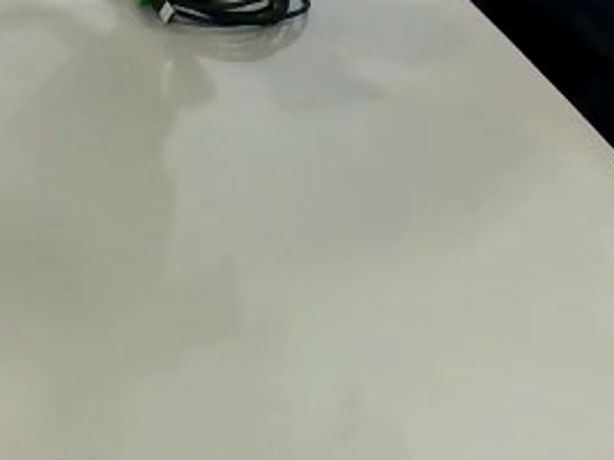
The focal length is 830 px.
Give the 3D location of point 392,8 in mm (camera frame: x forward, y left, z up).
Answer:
(692, -72, 190)

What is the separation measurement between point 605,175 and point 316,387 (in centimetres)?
31.4

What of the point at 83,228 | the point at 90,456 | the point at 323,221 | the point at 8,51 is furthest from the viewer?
the point at 8,51

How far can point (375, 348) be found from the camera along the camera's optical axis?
0.444 metres

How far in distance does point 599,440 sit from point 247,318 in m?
0.207

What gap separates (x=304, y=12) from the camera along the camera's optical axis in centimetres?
65.3

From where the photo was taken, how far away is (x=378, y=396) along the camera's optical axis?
1.386ft

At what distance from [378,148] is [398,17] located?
0.178 metres

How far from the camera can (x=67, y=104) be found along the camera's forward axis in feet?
1.702

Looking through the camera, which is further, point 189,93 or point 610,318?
point 189,93

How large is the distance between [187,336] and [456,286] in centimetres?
16.7

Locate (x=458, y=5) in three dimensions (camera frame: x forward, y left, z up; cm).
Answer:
(72.6, -13.7, 20.3)

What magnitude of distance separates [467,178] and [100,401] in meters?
0.298

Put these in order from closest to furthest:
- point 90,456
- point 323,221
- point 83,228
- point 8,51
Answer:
point 90,456, point 83,228, point 323,221, point 8,51

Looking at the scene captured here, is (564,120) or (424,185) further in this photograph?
(564,120)

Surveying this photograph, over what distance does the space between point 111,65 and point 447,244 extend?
256 millimetres

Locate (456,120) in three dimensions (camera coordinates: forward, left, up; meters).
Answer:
(0.601, -0.109, 0.081)

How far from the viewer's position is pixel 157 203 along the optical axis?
1.566ft

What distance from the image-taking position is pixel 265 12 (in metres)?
0.618

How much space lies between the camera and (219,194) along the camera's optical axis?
0.495 metres

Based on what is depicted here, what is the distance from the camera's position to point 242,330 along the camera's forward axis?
43.1 cm

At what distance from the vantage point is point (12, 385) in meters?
0.376

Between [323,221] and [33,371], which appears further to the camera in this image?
[323,221]
